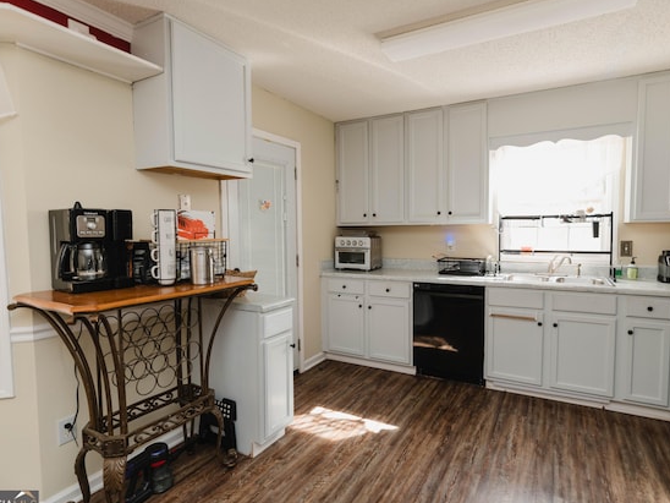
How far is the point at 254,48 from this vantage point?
2.54 m

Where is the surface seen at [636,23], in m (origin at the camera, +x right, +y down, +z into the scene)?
(1.73, -1.30, 2.14)

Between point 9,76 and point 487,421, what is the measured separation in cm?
339

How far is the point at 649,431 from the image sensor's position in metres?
2.51

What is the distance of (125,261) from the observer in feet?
6.93

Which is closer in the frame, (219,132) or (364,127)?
(219,132)

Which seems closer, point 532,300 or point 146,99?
point 146,99

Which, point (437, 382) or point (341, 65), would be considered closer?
point (341, 65)

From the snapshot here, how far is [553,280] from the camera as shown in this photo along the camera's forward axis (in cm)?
310

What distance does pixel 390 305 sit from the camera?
367 centimetres

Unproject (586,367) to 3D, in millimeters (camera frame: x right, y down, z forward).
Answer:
(1913, 884, 2843)

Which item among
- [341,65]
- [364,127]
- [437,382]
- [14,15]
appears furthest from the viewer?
[364,127]

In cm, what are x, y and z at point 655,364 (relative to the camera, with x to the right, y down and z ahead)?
(227, 79, 262)

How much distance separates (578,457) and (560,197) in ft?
7.16

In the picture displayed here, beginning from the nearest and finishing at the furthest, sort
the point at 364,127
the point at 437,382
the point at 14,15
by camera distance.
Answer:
the point at 14,15 < the point at 437,382 < the point at 364,127

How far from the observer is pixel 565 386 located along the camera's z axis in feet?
9.58

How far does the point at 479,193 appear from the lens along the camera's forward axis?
11.5 ft

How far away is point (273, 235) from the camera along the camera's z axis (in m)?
3.41

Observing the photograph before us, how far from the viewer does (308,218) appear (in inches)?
151

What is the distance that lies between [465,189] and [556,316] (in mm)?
1375

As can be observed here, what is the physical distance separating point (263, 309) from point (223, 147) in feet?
3.47

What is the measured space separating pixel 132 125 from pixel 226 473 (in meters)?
2.08

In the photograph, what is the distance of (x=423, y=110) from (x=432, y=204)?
922mm
